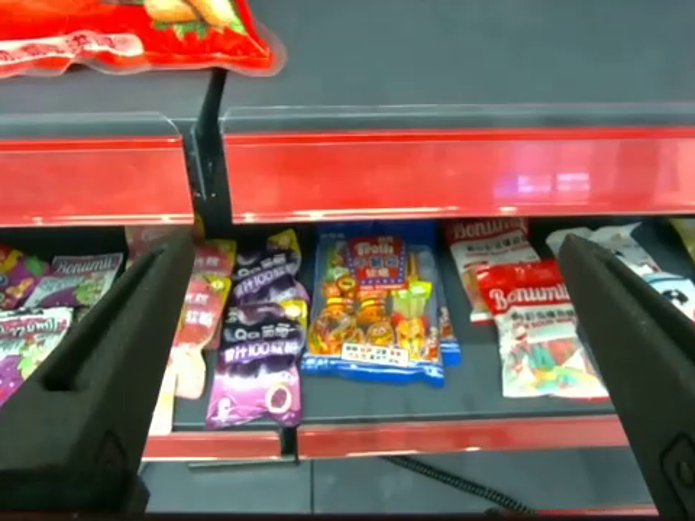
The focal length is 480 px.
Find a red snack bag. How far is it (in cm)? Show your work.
Position in the image: (549, 369)
Edge pixels: (526, 263), (555, 396)
Apparent size = √((555 - 526)² + (396 - 263)²) = 136 px
True size ≈ 15.5 cm
Distance from the camera = focal length × true size / apparent size = 480 × 15.5 / 136 = 54.7 cm
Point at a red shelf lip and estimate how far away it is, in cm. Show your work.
Position in the image: (591, 171)
Edge pixels: (516, 130), (517, 215)
Apparent size = √((517 - 516)² + (215 - 130)²) = 85 px
True size ≈ 3.8 cm
Distance from the camera = focal length × true size / apparent size = 480 × 3.8 / 85 = 21.5 cm
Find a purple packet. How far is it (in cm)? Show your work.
Position in the image: (255, 382)
Edge pixels: (253, 420), (259, 304)
Apparent size = √((259 - 253)² + (420 - 304)²) = 116 px
True size ≈ 13.2 cm
Distance from the camera = focal length × true size / apparent size = 480 × 13.2 / 116 = 54.6 cm
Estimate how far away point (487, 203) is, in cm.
21.1
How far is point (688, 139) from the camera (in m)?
0.20
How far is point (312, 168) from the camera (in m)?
0.20
